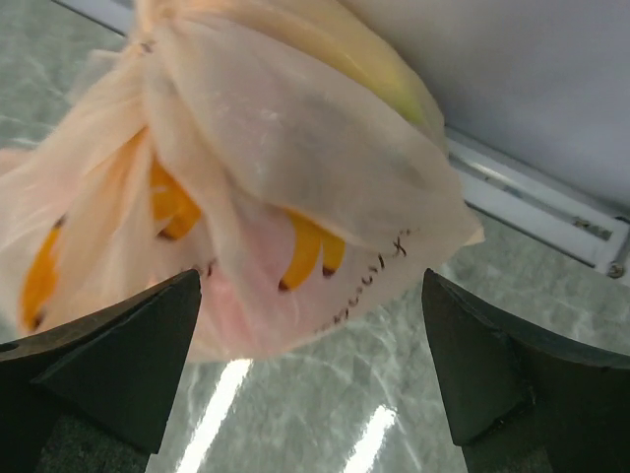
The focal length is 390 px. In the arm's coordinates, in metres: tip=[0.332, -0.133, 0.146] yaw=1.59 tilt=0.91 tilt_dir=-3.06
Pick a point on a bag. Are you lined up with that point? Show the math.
Bag: pixel (243, 148)
Going straight down, the gripper lands at: (332, 264)
Error right in the picture ≈ -0.033 m
Error up in the picture ≈ 0.058 m
Picture right, in the arm's axes = (cos(yaw), sin(yaw)) = (cos(1.59), sin(1.59)) = (-0.019, 1.000)
Picture up, in the arm's axes = (-sin(yaw), cos(yaw)) = (-1.000, -0.019)
Move = error right · picture right + error up · picture up = -0.033 · (-0.019, 1.000) + 0.058 · (-1.000, -0.019) = (-0.057, -0.034) m
Goal = tip + move = (0.332, -0.133) + (-0.057, -0.034) = (0.275, -0.167) m
Distance to move = √((-0.057)² + (-0.034)²) = 0.066 m
Lined up (within 0.02 m)? 0.066 ≥ 0.02, so no
